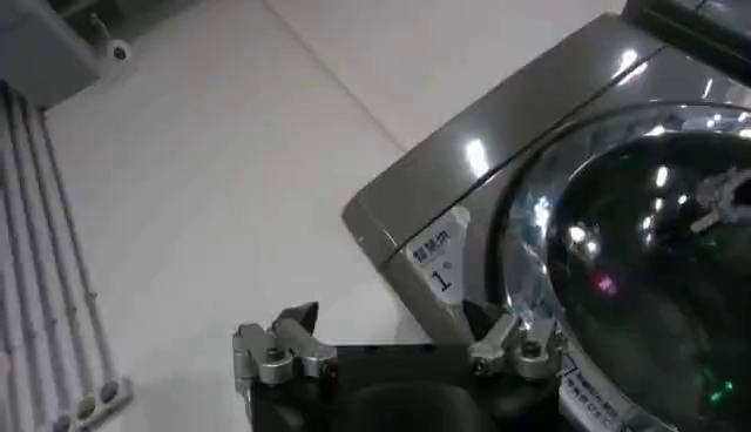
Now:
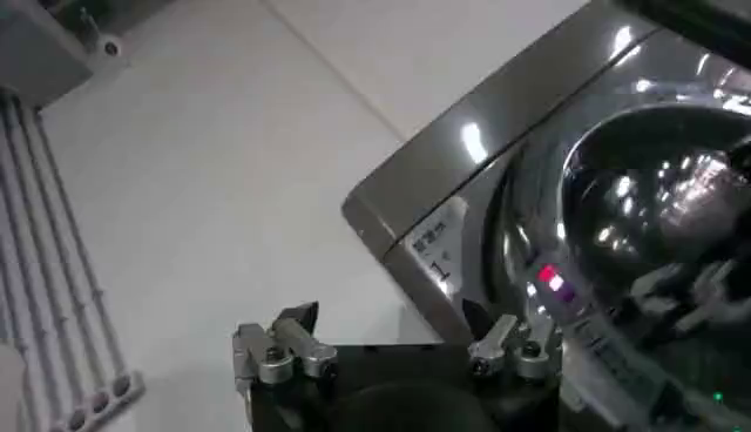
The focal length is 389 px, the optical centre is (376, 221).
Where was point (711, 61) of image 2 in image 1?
[717, 82]
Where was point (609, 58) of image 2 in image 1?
[613, 75]
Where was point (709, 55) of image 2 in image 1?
[715, 77]
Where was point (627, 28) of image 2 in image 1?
[633, 45]
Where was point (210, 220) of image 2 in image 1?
[209, 225]
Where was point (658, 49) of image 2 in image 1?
[665, 68]
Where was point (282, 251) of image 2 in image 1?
[279, 259]
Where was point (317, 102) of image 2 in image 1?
[321, 112]
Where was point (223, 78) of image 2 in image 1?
[228, 85]
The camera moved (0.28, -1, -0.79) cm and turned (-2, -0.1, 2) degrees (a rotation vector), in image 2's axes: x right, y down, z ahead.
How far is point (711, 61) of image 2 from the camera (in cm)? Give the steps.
Match in image 1: (717, 82)
Lens distortion: small
Corrected for the turn = (717, 82) rotated by (2, 0.1, -2) degrees = (718, 54)
Parallax in x = 718 - 711 = 7 px, too small to triangulate
Depth: about 64.4 cm
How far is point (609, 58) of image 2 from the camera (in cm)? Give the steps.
Match in image 1: (613, 75)
Lens distortion: small
Corrected for the turn = (613, 75) rotated by (2, 0.1, -2) degrees = (612, 51)
Parallax in y = 51 - 58 = -7 px, too small to triangulate
Depth: about 67.7 cm
